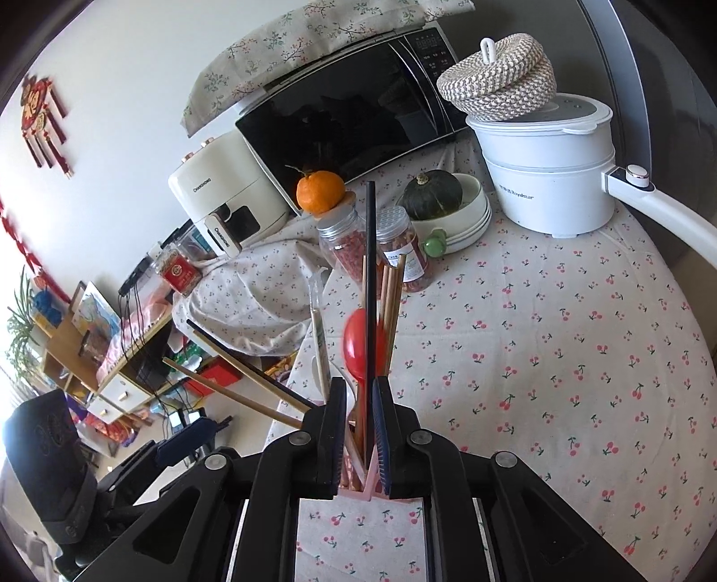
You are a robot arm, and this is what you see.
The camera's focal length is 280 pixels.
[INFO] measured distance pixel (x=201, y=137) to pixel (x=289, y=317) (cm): 65.7
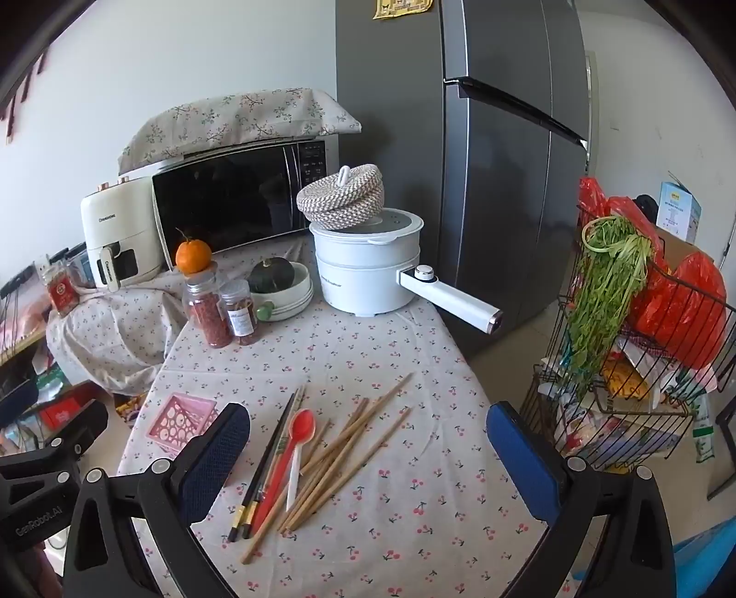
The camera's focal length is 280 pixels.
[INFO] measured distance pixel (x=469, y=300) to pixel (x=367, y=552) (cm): 38.9
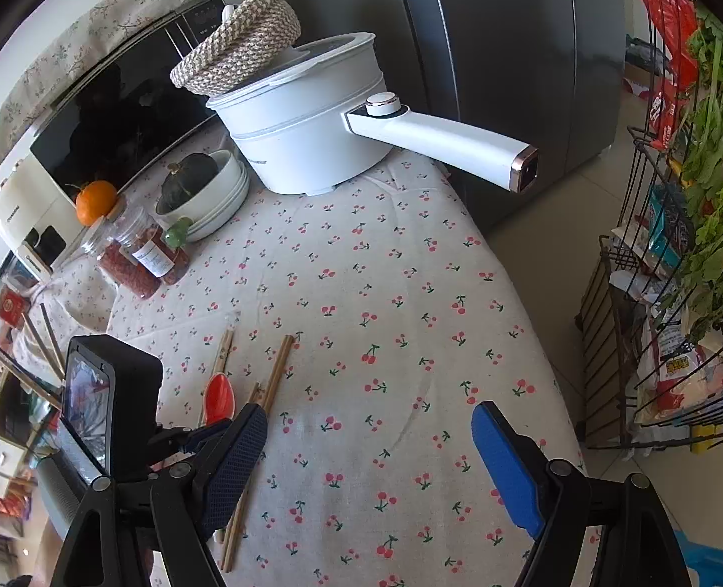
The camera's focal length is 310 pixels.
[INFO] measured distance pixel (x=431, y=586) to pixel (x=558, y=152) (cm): 83.5
